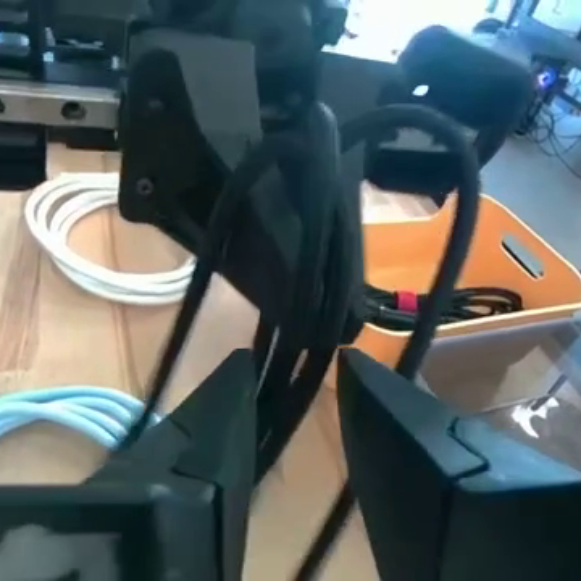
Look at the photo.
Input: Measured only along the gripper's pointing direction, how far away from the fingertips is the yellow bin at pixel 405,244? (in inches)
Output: That'd be 13.5 in.
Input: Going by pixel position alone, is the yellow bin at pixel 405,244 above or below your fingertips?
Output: In the camera image, the yellow bin at pixel 405,244 is above the fingertips.
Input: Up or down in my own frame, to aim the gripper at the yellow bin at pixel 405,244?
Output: It's down.
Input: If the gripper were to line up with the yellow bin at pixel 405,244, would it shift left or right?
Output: Right, as far as I can tell.
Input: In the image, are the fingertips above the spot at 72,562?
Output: Yes.
